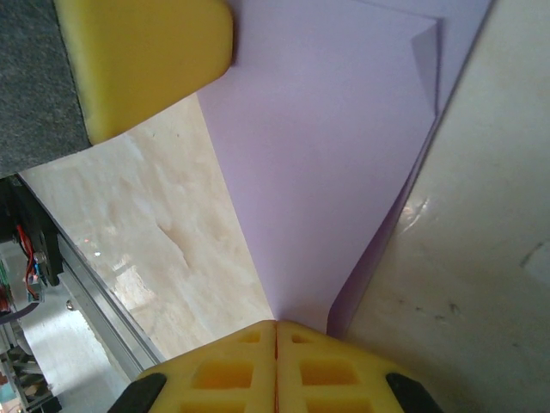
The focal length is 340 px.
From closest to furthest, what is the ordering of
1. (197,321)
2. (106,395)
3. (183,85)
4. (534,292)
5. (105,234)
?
(534,292) → (183,85) → (197,321) → (105,234) → (106,395)

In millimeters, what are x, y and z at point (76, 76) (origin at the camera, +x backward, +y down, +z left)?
(-61, -24, 36)

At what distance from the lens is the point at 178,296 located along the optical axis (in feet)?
0.486

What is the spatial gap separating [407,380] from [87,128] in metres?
0.079

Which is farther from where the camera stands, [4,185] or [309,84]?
[4,185]

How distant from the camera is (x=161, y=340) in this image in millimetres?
178

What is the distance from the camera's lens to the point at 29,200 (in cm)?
29.9

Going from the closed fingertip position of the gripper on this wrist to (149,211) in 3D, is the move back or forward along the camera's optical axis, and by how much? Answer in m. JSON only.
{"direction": "forward", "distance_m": 0.051}

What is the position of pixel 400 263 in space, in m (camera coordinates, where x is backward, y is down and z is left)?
(-0.070, 0.011, -0.026)

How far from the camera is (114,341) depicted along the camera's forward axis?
243mm

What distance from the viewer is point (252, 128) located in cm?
8.9

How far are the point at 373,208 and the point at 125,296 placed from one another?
0.175m

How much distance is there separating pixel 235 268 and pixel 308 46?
0.071 metres

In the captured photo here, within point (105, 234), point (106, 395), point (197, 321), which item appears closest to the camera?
point (197, 321)

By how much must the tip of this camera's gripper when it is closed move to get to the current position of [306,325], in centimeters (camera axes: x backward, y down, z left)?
(-0.3, -0.3, -0.8)

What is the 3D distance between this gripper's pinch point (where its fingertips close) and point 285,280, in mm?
16

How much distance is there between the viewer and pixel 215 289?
0.410 ft

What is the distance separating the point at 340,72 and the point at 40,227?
0.299 m

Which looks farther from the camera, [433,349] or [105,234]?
[105,234]

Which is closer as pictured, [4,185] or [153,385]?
[153,385]

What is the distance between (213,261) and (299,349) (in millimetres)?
56

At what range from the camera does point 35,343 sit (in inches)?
25.33

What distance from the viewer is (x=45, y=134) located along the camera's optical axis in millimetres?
66

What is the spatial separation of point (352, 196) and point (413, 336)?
0.033 meters

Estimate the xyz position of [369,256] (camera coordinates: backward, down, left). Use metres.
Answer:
(-0.075, 0.010, -0.021)

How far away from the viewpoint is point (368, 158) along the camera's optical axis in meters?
0.069

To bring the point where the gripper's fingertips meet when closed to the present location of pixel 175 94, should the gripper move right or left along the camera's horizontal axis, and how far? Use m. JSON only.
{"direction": "left", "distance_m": 0.023}
